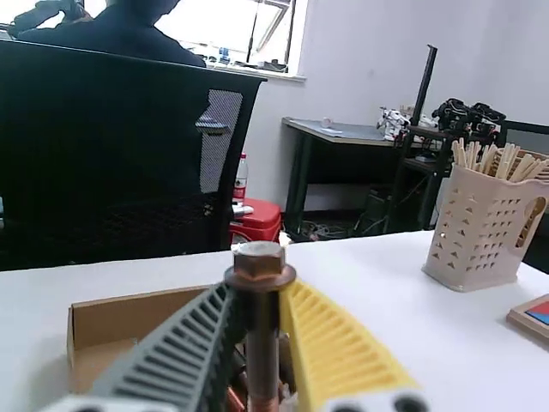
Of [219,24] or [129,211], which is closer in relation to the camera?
[129,211]

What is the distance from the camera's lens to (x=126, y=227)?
746 mm

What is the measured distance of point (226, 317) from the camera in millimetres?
104

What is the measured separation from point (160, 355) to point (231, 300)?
27 millimetres

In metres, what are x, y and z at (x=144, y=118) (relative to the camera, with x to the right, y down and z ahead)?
(-0.231, -0.158, 0.688)

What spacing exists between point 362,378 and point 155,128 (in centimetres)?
68.8

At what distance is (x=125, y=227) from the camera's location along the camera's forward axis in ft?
2.449

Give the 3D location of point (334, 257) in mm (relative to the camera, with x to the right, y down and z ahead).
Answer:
(94, 78, 610)

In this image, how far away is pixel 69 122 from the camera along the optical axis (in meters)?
0.636

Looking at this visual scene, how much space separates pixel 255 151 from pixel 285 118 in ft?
0.885

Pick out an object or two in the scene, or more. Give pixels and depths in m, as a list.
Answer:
- bolt (262, 344): 0.124 m

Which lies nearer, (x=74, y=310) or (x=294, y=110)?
(x=74, y=310)

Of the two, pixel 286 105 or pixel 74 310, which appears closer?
pixel 74 310

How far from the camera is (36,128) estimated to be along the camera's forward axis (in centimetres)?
61.9

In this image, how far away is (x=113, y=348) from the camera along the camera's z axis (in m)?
0.329

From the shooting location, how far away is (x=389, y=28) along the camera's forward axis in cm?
242.3

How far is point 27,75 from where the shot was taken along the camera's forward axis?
588 millimetres

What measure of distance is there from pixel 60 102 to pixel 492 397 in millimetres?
693
